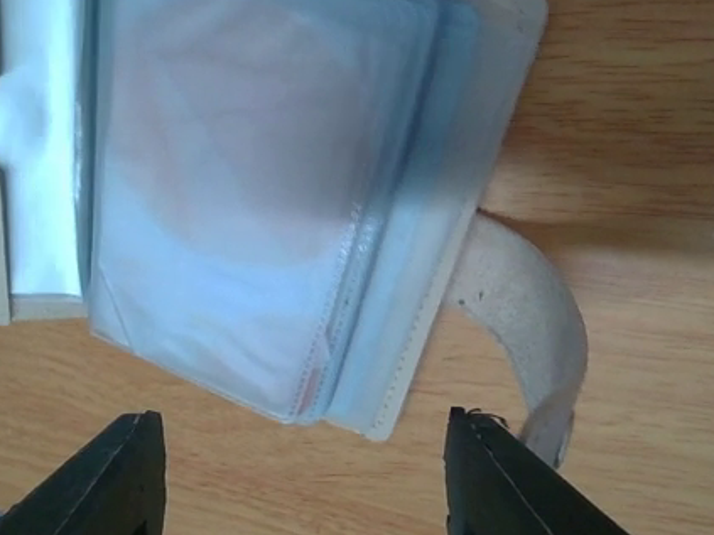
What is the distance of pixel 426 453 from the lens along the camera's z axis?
160 mm

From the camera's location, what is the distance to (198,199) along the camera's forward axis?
0.125m

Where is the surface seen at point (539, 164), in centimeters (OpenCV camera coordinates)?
(3.2, -1.8, 11.8)

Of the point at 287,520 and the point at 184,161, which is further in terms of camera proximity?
the point at 287,520

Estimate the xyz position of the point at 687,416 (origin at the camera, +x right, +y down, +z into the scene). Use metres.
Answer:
(0.063, 0.028, 0.134)

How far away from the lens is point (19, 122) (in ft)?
0.418

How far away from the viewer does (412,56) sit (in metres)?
0.102

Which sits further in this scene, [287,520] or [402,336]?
[287,520]

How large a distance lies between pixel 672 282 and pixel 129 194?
4.06 inches

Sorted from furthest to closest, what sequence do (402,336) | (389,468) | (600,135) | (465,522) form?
1. (389,468)
2. (402,336)
3. (600,135)
4. (465,522)

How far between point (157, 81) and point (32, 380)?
0.406ft

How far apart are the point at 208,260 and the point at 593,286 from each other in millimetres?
73

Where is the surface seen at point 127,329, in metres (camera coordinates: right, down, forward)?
(-0.052, 0.014, 0.149)

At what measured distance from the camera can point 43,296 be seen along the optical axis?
15.2 centimetres

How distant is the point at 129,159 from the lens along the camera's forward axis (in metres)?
0.126

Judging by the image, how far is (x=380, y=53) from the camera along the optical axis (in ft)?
0.335

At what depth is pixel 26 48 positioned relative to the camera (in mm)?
119

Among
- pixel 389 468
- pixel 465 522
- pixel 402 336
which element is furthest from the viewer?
pixel 389 468

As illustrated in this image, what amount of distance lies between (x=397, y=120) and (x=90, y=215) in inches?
2.78

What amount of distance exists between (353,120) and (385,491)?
101 mm

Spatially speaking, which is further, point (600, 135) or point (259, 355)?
point (259, 355)

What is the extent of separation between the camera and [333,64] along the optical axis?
0.105 meters

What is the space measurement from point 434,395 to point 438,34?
0.267 feet
